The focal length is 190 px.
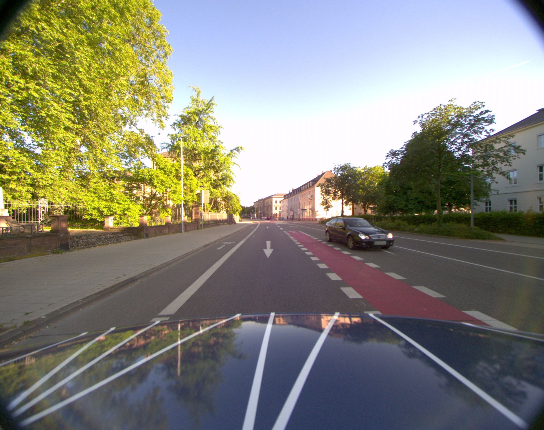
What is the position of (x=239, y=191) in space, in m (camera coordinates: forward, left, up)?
(38.76, 6.74, 5.19)

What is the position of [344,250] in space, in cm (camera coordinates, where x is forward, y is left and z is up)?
(888, -333, -155)

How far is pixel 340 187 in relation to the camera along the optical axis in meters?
30.1

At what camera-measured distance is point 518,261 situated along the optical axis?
22.1 feet

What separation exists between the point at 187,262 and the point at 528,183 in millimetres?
41755

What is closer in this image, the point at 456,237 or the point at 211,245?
the point at 211,245

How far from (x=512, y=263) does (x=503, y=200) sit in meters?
33.9

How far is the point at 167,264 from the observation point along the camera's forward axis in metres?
6.66

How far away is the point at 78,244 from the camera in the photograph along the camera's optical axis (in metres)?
8.88

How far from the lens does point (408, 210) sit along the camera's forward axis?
2692 centimetres

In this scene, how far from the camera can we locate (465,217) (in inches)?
695

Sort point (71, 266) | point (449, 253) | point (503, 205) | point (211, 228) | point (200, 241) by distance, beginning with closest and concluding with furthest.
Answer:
point (71, 266) < point (449, 253) < point (200, 241) < point (211, 228) < point (503, 205)

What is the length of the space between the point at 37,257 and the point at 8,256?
0.76 metres

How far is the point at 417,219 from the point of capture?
23.1m

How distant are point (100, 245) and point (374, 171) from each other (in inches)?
1795

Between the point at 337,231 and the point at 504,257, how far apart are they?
6123 mm

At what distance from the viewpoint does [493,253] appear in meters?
8.15

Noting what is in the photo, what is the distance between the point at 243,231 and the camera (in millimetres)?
21957

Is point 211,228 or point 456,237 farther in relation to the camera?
point 211,228

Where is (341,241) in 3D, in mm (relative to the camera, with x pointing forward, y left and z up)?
(9183, -3308, -1170)

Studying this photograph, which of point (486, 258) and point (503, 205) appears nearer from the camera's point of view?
point (486, 258)

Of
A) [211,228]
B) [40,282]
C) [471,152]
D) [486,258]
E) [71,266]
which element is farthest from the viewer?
[211,228]

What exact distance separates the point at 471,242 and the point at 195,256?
52.3ft
